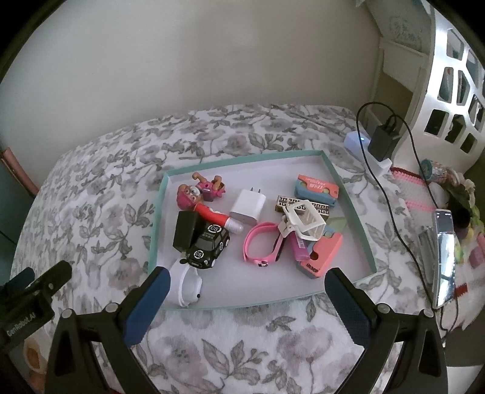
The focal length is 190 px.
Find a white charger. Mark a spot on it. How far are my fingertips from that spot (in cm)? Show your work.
Where the fingertips would meet: pixel (247, 265), depth: about 12.9 cm
White charger: pixel (248, 207), depth: about 25.5 cm
Ahead = object depth - fingertip depth = 25.5 - 12.9 = 12.6 cm
Right of the fingertips: about 0.2 cm
Down from the fingertips: about -4.5 cm
Straight-line distance = sqrt(ahead^2 + right^2 + down^2) = sqrt(12.6^2 + 0.2^2 + (-4.5)^2) = 13.4 cm
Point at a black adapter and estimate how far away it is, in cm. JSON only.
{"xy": [185, 232], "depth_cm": 22.9}
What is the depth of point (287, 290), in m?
0.216
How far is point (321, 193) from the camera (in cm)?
26.6
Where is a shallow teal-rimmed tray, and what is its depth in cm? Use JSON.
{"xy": [330, 170], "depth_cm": 29.1}
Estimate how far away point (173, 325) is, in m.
0.200
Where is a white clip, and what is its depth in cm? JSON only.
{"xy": [303, 221], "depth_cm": 23.1}
